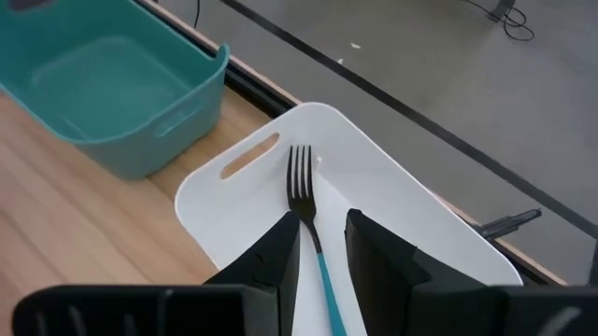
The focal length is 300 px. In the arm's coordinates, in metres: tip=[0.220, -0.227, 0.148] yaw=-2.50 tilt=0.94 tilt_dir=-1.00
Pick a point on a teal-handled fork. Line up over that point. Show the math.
Teal-handled fork: pixel (301, 177)
Where the gripper would land: (290, 298)
Error right in the image ≈ 0.007 m
Error up in the image ≈ 0.097 m
Image right, in the arm's axes = (cos(yaw), sin(yaw)) = (cos(-2.50), sin(-2.50)) = (-0.801, -0.598)
Image up, in the arm's axes = (-sin(yaw), cos(yaw)) = (0.598, -0.801)
Move = error right × image right + error up × image up = 0.007 × (-0.801, -0.598) + 0.097 × (0.598, -0.801) = (0.052, -0.082) m
Goal = tip + move = (0.220, -0.227) + (0.052, -0.082) = (0.272, -0.309) m
Distance to move = √(0.052² + (-0.082)²) = 0.097 m
Lined up before moving (within 0.02 m)? 0.097 ≥ 0.02, so no
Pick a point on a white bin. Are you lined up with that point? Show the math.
White bin: pixel (392, 202)
Where the gripper would land: (290, 298)
Error right in the image ≈ 0.075 m
Error up in the image ≈ 0.064 m
Image right, in the arm's axes = (cos(yaw), sin(yaw)) = (cos(-2.50), sin(-2.50)) = (-0.801, -0.598)
Image up, in the arm's axes = (-sin(yaw), cos(yaw)) = (0.598, -0.801)
Move = error right × image right + error up × image up = 0.075 × (-0.801, -0.598) + 0.064 × (0.598, -0.801) = (-0.022, -0.096) m
Goal = tip + move = (0.220, -0.227) + (-0.022, -0.096) = (0.198, -0.323) m
Distance to move = √((-0.022)² + (-0.096)²) = 0.098 m
Lined up (within 0.02 m)? 0.098 ≥ 0.02, so no
